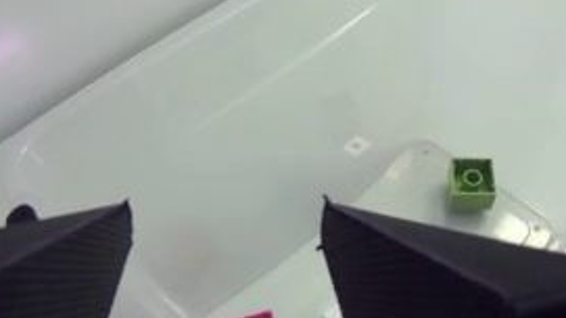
Question: Compute the depth of the green brick located at x=473, y=180 in camera coordinates. Report lengths in cm.
Answer: I'd say 31.8 cm.

Question: Which is nearer in depth, point x=13, y=107 or point x=268, y=160?
Answer: That's point x=268, y=160.

Question: What is the distance between the camera and point x=109, y=264? Report lengths in cm.
Answer: Depth: 9.0 cm.

Question: Estimate depth: point x=293, y=296. Report lengths in cm.
Answer: Looks like 30.3 cm.

Question: Camera distance of point x=3, y=155? Report lengths in cm.
Answer: Depth: 42.2 cm.

Question: Guess how far point x=222, y=224 is from the lens. Report lengths in cm.
Answer: Depth: 25.9 cm.

Question: what depth is point x=251, y=137 at
Report lengths in cm.
Answer: It's 24.4 cm away.

